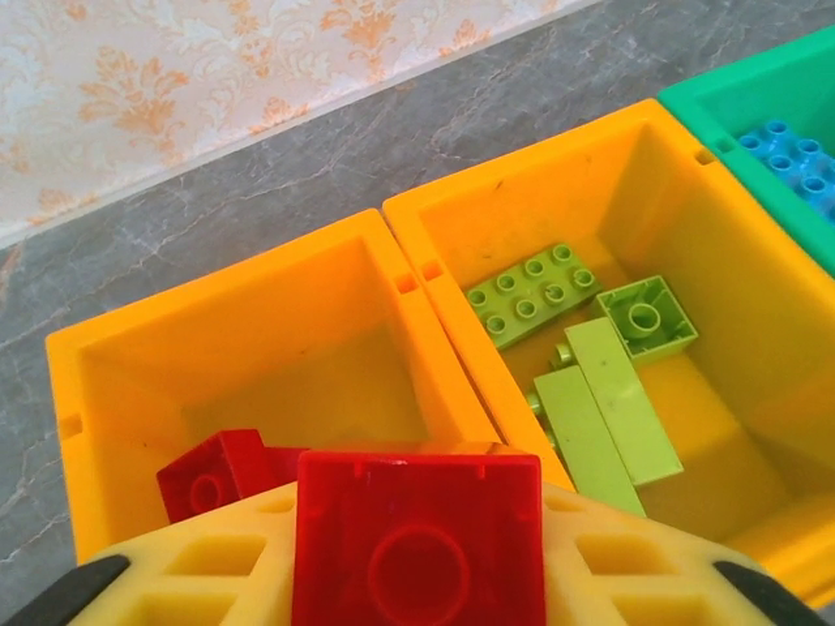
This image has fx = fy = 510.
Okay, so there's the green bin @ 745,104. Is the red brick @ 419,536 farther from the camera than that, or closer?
closer
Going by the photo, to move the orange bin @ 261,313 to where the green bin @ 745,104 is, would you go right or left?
right
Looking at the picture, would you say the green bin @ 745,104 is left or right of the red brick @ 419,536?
right
